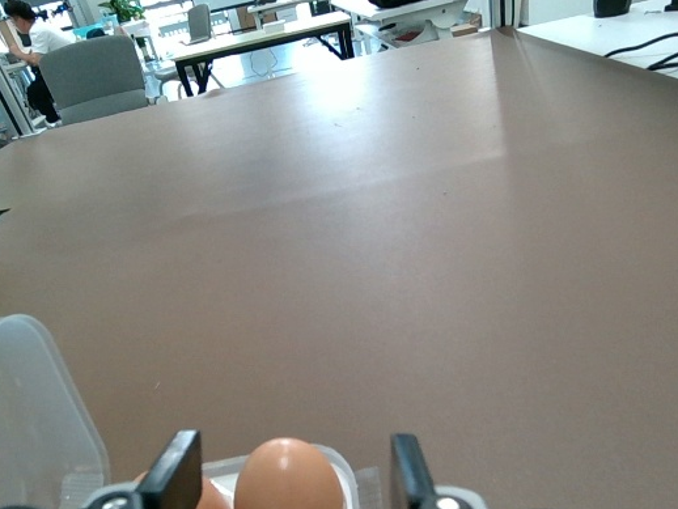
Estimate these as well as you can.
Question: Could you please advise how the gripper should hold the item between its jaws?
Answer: Gently, with light, even pressure

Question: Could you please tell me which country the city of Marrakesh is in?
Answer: Marrakesh is in Morocco.

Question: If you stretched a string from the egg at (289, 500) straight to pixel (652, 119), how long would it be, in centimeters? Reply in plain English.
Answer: Measured point to point, the egg at (289, 500) and pixel (652, 119) are 56.3 cm apart.

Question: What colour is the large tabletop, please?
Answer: Brown

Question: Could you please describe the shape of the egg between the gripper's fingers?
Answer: It is a smooth, rounded oval.

